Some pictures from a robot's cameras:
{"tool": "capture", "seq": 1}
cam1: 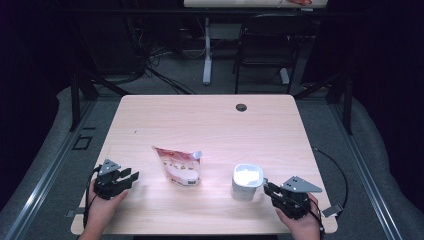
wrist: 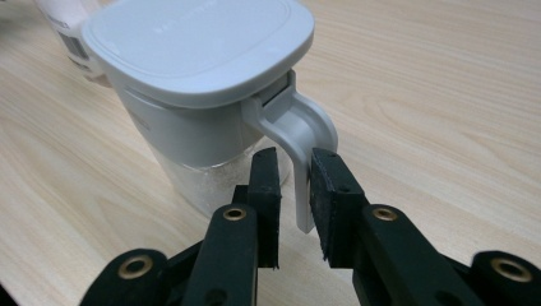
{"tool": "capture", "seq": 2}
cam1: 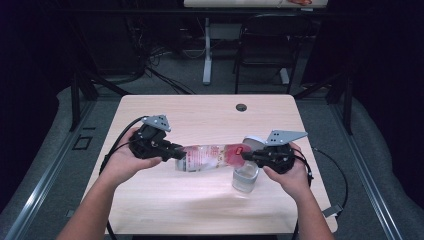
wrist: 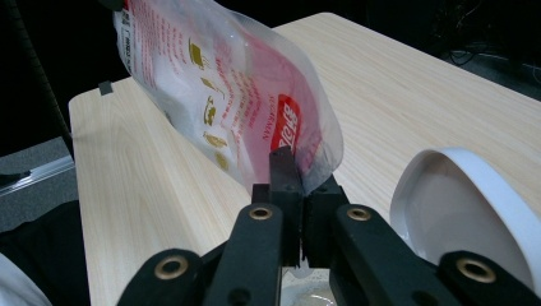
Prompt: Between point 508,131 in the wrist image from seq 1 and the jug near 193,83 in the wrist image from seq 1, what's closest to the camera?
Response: the jug near 193,83 in the wrist image from seq 1

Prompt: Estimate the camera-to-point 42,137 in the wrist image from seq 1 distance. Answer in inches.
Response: 9.0 inches

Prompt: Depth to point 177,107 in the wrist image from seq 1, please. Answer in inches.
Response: 3.8 inches

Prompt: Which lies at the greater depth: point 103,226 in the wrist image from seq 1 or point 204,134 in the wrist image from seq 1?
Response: point 103,226 in the wrist image from seq 1

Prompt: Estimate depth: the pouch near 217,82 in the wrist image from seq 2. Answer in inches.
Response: 6.0 inches

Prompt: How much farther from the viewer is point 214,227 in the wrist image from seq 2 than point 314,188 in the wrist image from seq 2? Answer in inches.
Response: 8.2 inches

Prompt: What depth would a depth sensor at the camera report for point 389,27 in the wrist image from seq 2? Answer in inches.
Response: 56.8 inches

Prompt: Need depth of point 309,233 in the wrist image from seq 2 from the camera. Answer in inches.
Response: 3.2 inches

